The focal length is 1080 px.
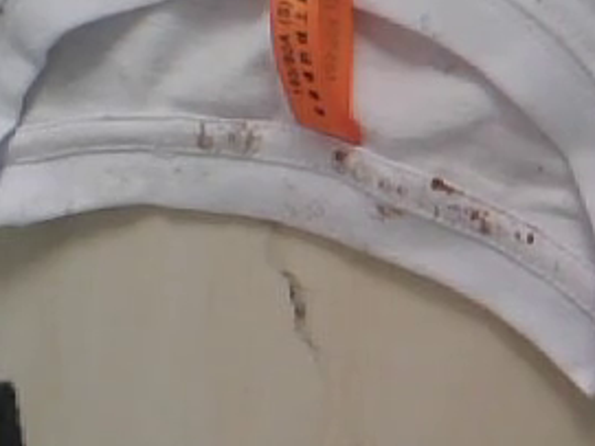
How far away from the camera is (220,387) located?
0.30 m

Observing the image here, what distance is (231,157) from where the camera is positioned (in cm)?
28.2

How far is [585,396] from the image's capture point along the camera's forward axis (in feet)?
0.86

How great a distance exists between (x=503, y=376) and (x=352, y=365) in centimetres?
4.0

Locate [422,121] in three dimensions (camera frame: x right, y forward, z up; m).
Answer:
(0.030, 0.258, 0.024)

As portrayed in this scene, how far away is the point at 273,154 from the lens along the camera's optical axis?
277 mm

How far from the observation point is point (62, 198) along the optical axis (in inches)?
11.94

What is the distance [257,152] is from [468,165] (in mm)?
55

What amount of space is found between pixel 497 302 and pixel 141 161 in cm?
10.1

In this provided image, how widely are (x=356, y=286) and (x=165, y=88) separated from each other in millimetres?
71

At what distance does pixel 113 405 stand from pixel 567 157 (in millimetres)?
147

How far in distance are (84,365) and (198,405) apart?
1.39 inches

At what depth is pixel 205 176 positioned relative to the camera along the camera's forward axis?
0.939ft

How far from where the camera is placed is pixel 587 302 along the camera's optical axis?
9.94 inches

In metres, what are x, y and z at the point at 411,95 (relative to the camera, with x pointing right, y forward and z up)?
(0.027, 0.257, 0.031)

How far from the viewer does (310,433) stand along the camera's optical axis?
292mm

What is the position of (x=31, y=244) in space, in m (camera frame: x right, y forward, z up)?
(-0.072, 0.312, -0.006)

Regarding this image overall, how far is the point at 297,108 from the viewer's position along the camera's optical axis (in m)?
0.26
